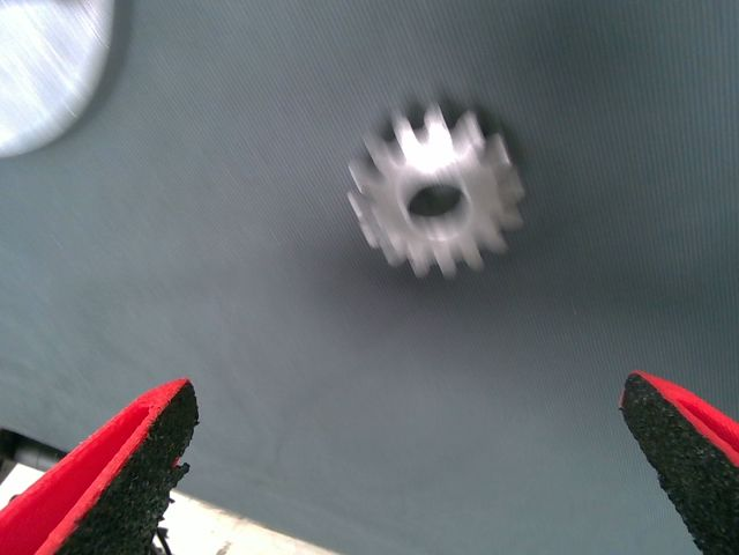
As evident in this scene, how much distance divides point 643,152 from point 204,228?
138 mm

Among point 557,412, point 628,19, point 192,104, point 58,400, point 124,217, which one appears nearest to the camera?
point 628,19

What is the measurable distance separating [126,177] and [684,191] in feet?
0.56

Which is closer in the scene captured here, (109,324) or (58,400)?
(109,324)

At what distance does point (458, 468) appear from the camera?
0.708ft

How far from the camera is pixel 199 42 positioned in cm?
11.9

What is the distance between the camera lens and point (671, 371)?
0.16 metres

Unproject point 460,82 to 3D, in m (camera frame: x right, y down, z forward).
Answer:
(0.023, -0.053, 0.116)

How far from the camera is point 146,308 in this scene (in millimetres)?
181

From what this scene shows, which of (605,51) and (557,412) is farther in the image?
(557,412)

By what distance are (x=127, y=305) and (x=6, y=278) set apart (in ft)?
0.17

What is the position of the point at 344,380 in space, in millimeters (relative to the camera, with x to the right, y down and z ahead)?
(-12, 41, 190)

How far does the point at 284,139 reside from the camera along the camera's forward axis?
0.13 meters

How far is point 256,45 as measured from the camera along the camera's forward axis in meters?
0.12

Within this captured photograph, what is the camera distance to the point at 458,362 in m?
0.17

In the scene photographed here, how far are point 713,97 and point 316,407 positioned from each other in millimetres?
177

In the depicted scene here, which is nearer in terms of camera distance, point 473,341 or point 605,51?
point 605,51

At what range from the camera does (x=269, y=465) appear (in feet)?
0.77

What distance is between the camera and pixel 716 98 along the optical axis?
11.1 centimetres

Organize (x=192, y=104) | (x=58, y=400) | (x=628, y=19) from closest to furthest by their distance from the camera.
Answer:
1. (x=628, y=19)
2. (x=192, y=104)
3. (x=58, y=400)

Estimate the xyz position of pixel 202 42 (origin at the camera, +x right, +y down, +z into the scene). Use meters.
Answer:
(-0.046, -0.065, 0.118)

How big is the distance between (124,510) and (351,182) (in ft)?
0.33
